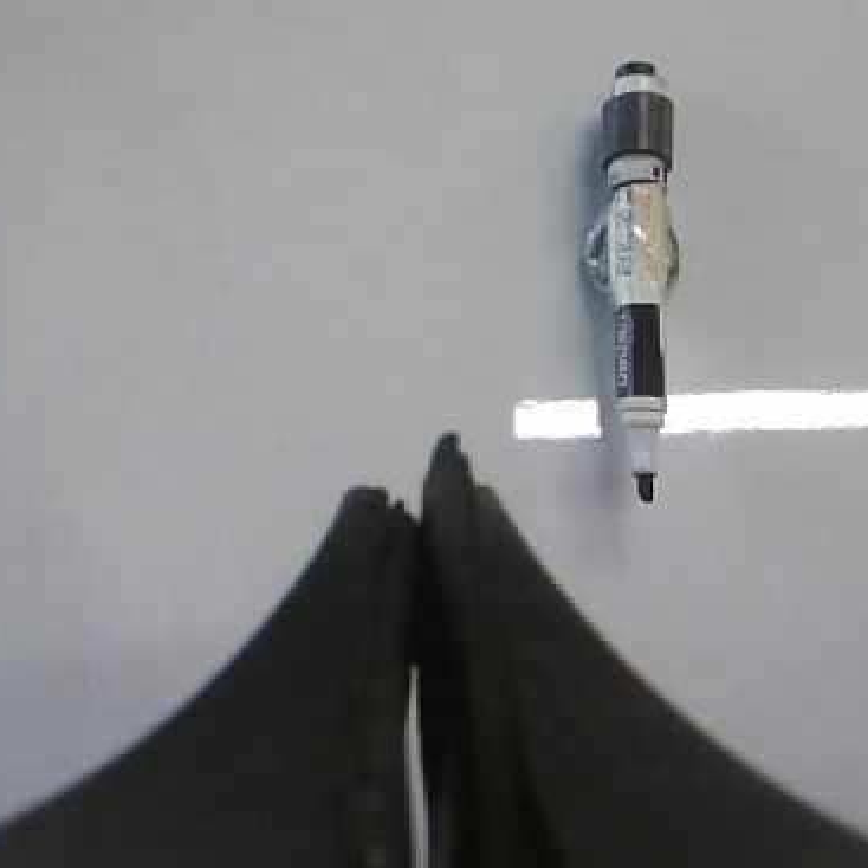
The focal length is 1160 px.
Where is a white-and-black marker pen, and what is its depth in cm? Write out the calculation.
Location: (637, 114)
Edges: (637, 62), (644, 500)
Span in pixels = sqrt((644 - 637)**2 + (500 - 62)**2) = 438 px
Physical span ~ 13.6 cm
Distance = focal length * physical span / span in pixels = 1160 * 13.6 / 438 = 36.0 cm
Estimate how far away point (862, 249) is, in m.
0.384
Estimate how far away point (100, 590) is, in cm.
36.2
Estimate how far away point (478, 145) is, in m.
0.393
